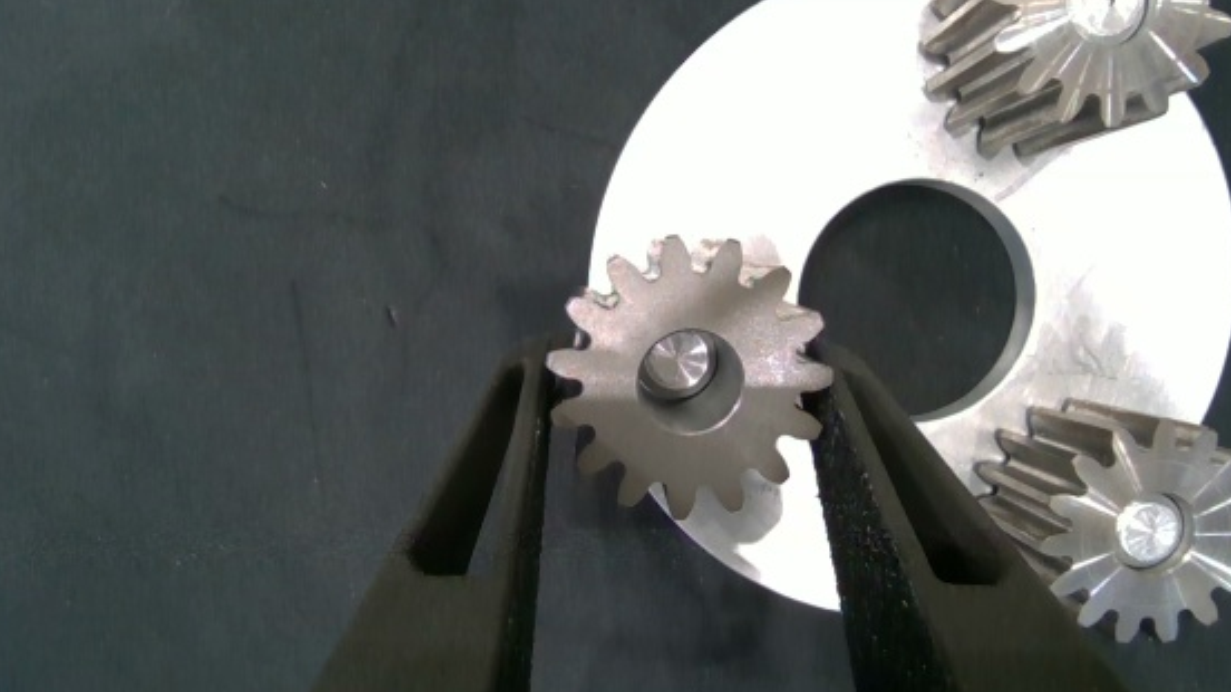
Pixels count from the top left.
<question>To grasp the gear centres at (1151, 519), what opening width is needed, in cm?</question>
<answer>1.1 centimeters</answer>
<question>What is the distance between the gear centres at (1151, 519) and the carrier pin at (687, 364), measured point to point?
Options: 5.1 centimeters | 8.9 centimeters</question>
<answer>8.9 centimeters</answer>
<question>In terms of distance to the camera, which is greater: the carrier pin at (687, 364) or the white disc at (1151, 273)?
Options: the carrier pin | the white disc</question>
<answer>the white disc</answer>
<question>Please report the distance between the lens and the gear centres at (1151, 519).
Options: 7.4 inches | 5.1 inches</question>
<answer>5.1 inches</answer>
